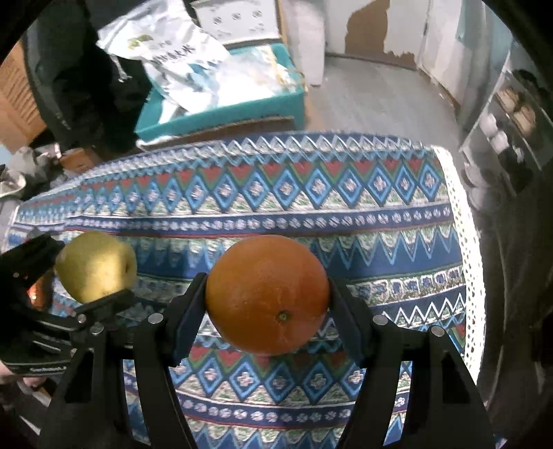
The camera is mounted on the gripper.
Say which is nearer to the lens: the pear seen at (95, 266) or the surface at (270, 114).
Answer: the pear seen at (95, 266)
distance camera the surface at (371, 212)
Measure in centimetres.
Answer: 21.4 centimetres
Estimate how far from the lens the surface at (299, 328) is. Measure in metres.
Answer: 0.090 metres
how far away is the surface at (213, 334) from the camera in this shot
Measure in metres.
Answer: 0.191 metres
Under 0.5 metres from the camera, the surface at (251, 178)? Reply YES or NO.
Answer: YES
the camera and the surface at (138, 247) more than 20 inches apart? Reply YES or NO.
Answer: NO
